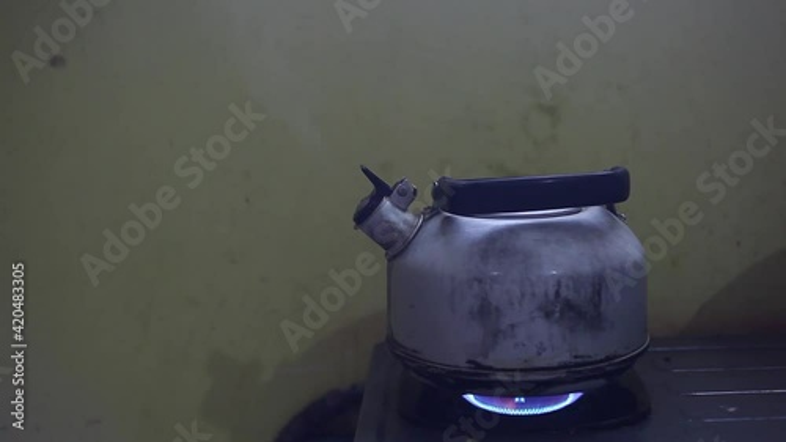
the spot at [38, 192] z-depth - 46.8 in
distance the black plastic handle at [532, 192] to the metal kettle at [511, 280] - 2.8 in
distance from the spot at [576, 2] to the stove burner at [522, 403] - 17.1 in
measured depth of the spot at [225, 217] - 46.8 in
